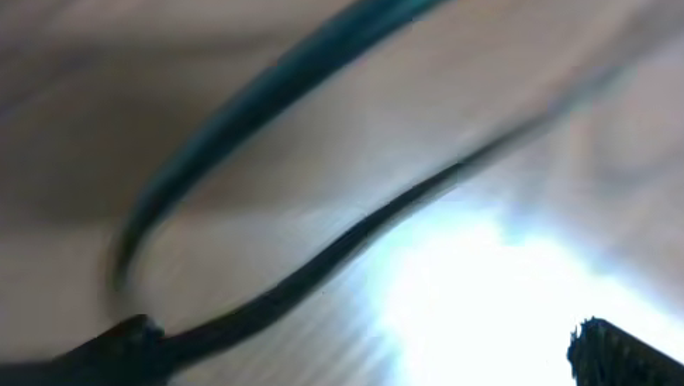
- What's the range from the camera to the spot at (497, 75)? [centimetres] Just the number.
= 21.7
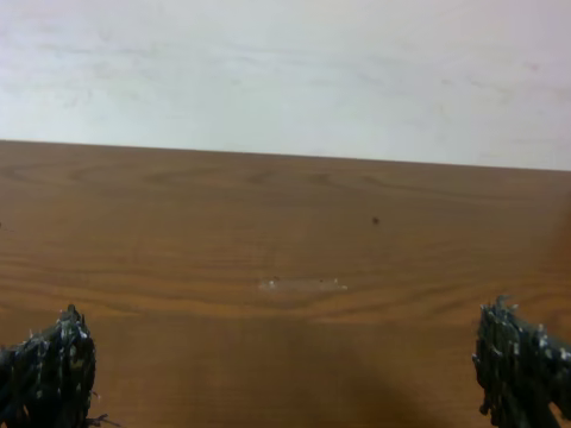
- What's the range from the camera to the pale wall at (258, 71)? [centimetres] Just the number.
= 55.0
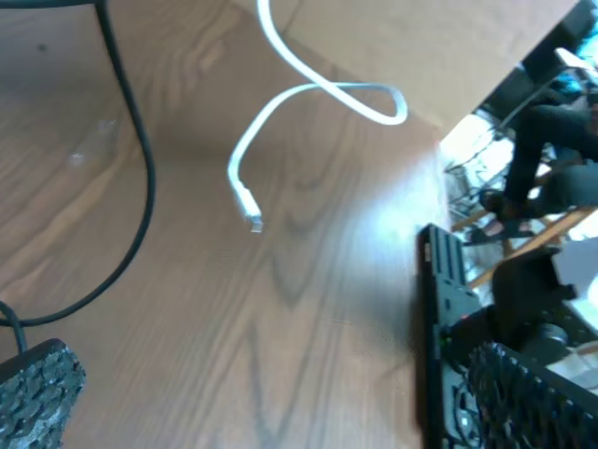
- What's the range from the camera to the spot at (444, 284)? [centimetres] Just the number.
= 52.3
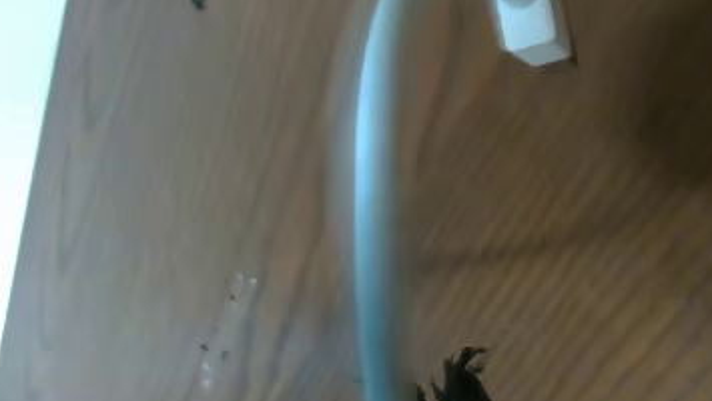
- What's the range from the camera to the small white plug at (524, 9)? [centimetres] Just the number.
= 15.3
